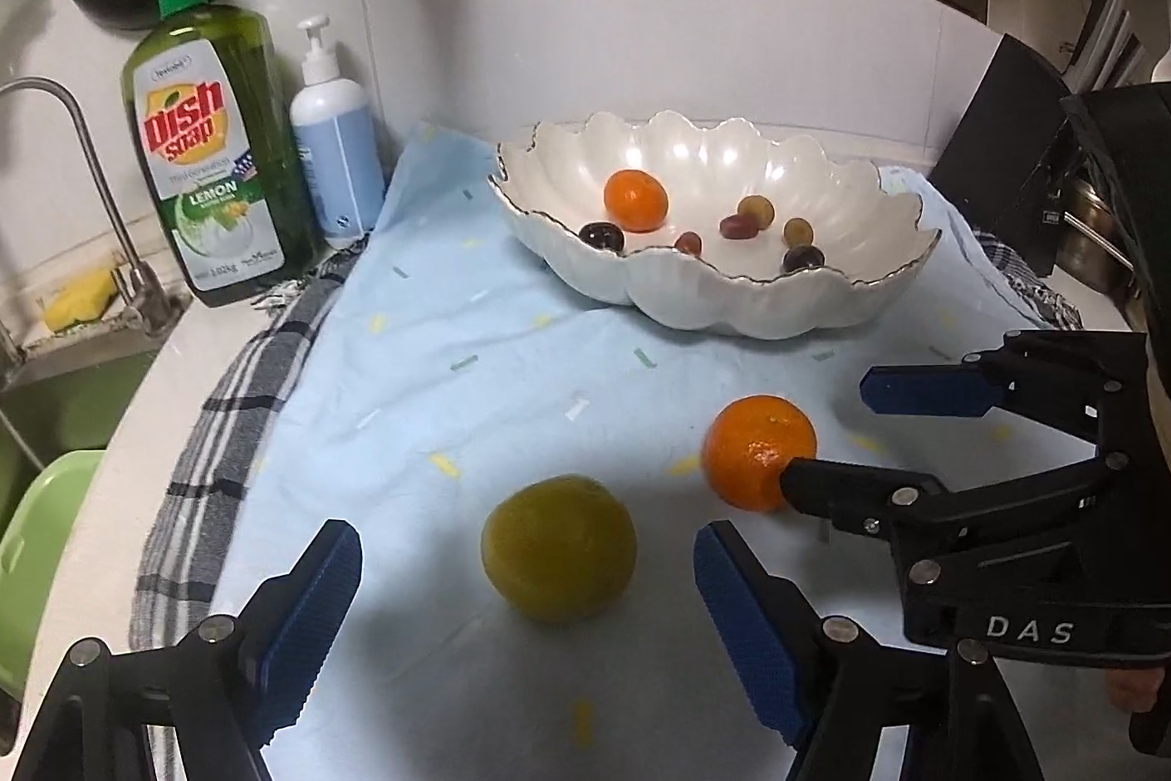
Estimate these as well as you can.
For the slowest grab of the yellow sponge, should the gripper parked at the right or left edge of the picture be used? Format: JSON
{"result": "right"}
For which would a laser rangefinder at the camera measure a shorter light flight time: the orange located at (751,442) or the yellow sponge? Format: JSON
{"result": "the orange"}
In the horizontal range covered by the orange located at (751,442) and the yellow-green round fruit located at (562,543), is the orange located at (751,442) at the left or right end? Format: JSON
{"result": "right"}
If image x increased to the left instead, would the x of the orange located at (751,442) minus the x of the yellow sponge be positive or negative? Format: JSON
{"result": "negative"}
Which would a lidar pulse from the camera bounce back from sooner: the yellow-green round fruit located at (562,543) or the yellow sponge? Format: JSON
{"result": "the yellow-green round fruit"}
